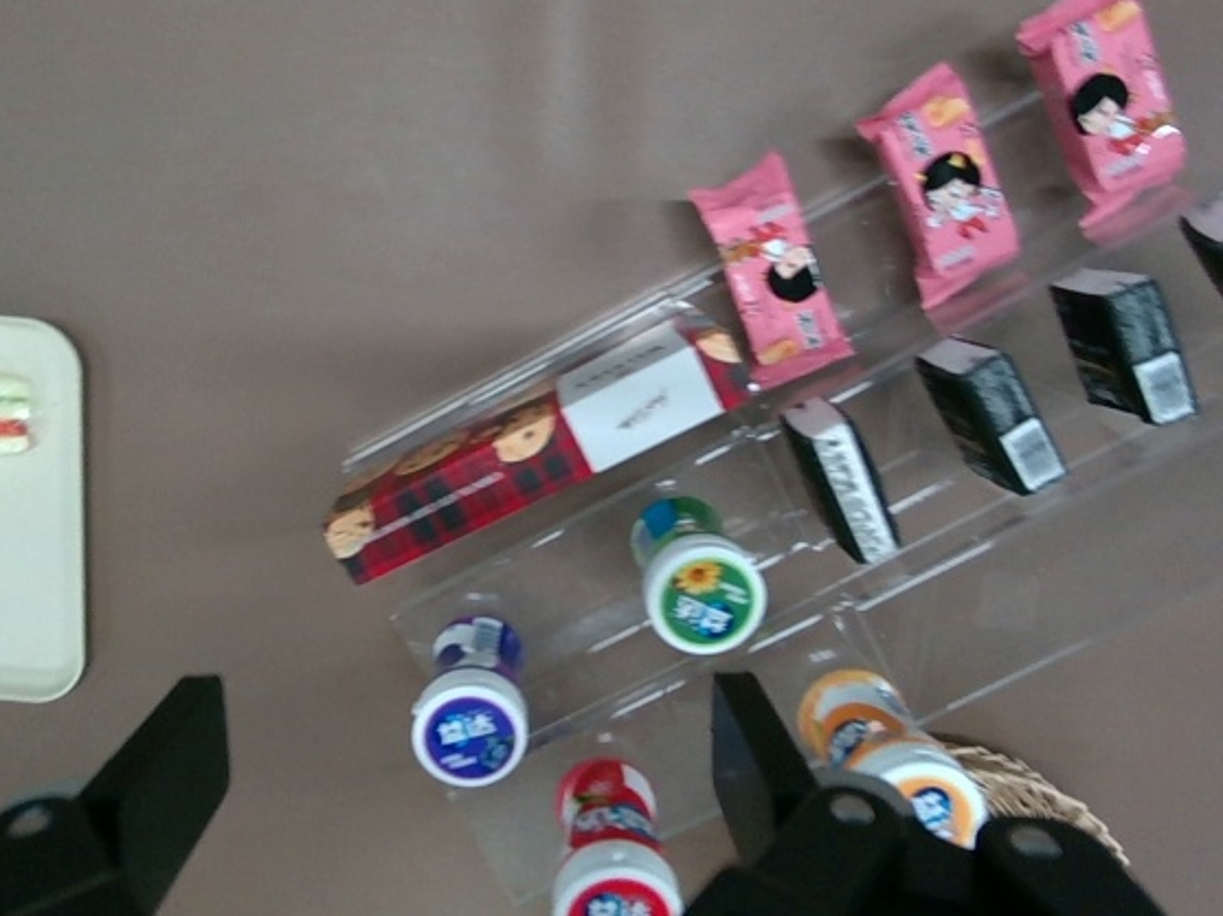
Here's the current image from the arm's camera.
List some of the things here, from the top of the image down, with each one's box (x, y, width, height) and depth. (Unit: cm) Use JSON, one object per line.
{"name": "pink snack packet", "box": [859, 64, 162, 246], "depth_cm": 45.5}
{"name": "clear acrylic display stand", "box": [356, 99, 867, 804], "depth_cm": 53.1}
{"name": "pink snack packet", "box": [689, 152, 165, 237], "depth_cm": 47.6}
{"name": "small black box", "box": [1050, 270, 147, 154], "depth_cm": 39.8}
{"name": "red plaid cookie box", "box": [323, 312, 428, 272], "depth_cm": 43.3}
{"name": "small black box", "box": [916, 338, 151, 156], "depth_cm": 40.1}
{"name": "small black box", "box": [779, 398, 121, 167], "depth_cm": 40.8}
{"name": "white plastic bottle", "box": [630, 496, 138, 159], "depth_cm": 39.1}
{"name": "white plastic bottle", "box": [411, 615, 118, 174], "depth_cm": 40.5}
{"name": "white plastic bottle", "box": [797, 668, 191, 180], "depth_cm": 38.4}

